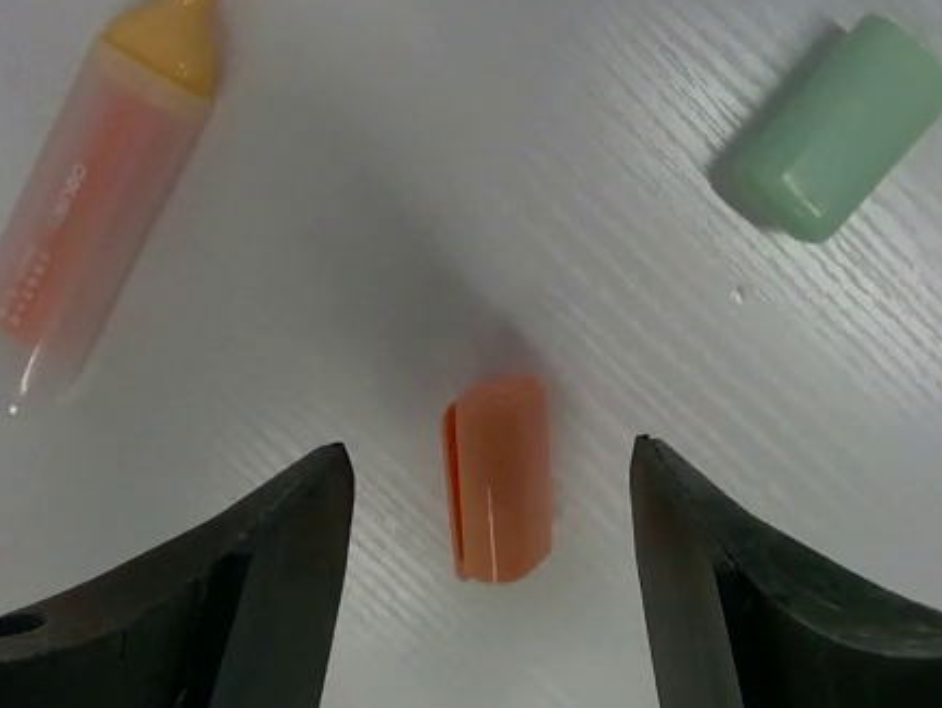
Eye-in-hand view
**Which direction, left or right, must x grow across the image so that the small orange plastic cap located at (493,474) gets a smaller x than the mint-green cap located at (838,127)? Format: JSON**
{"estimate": "right"}

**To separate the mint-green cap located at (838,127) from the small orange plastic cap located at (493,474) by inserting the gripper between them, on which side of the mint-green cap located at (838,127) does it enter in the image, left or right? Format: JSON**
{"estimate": "left"}

